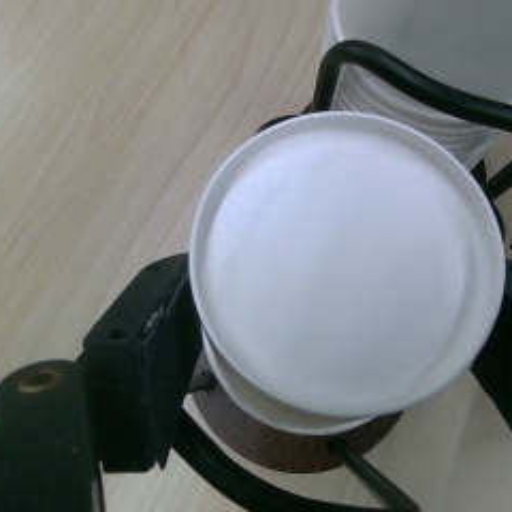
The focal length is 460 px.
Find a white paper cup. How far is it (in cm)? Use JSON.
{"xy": [346, 261], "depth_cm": 8.1}
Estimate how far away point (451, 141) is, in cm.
14.9
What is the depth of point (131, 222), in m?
0.238
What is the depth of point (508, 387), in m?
0.083
